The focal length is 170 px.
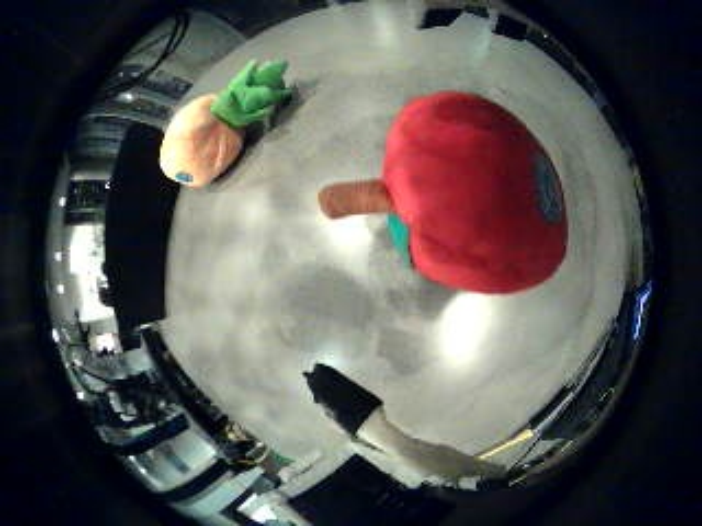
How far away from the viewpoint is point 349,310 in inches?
4.28

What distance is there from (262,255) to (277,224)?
0.030m

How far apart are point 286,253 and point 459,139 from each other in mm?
120

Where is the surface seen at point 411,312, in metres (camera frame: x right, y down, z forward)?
(0.040, 0.034, 0.097)

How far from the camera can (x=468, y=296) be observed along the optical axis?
87 millimetres

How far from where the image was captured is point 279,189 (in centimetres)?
12.0

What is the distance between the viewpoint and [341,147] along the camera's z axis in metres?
0.104

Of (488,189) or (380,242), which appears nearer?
(488,189)

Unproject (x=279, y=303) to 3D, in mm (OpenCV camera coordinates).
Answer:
(-55, 36, 125)

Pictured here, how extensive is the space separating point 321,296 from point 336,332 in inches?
1.09

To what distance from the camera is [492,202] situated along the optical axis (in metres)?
0.026

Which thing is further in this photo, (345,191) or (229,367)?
(229,367)

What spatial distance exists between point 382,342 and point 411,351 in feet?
0.068

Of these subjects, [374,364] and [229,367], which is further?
[229,367]

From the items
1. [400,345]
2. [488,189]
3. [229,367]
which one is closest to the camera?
[488,189]

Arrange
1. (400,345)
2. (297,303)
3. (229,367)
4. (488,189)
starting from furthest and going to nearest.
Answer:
(229,367) → (297,303) → (400,345) → (488,189)

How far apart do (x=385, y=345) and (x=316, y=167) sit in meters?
0.135

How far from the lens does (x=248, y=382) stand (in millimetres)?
150

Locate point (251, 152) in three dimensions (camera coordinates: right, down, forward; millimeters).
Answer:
(-96, -106, 130)

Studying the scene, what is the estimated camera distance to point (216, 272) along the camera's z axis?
15.0 cm

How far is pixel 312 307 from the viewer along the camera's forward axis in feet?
0.383

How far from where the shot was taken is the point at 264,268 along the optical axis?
128 millimetres

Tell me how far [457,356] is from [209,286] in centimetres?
25.0
